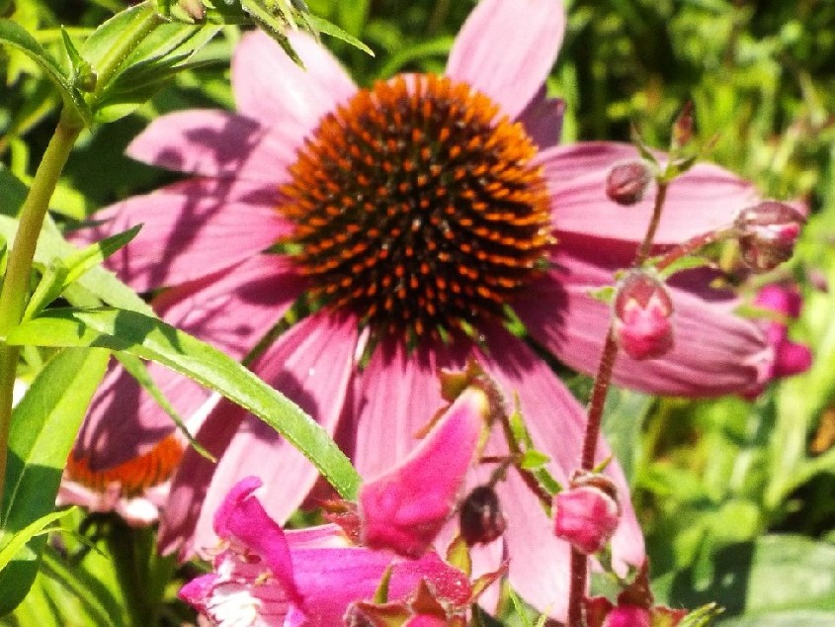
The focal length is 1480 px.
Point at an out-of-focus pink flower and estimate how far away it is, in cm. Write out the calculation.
Pixel: (302, 572)
Opposite edges: (190, 582), (468, 585)
Size in pixels = √((468 - 190)² + (585 - 582)²) = 278 px
Actual size ≈ 3.1 cm
Depth = focal length · actual size / size in pixels = 1480 · 3.1 / 278 = 16.5 cm
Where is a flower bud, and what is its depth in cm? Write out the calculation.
Pixel: (643, 315)
Opposite edges: (638, 270), (647, 358)
Size in pixels = √((647 - 638)² + (358 - 270)²) = 88 px
Actual size ≈ 1.1 cm
Depth = focal length · actual size / size in pixels = 1480 · 1.1 / 88 = 18.5 cm
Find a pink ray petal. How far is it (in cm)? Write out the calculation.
Pixel: (564, 454)
Opposite edges: (515, 337), (562, 616)
Size in pixels = √((562 - 515)² + (616 - 337)²) = 283 px
Actual size ≈ 4.2 cm
Depth = focal length · actual size / size in pixels = 1480 · 4.2 / 283 = 22.0 cm
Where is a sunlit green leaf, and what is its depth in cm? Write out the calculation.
Pixel: (198, 369)
Opposite edges: (52, 310), (358, 476)
Size in pixels = √((358 - 52)² + (476 - 310)²) = 348 px
Actual size ≈ 3.9 cm
Depth = focal length · actual size / size in pixels = 1480 · 3.9 / 348 = 16.6 cm
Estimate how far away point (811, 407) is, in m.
0.316
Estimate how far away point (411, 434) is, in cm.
21.4
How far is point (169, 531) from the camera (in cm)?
21.0
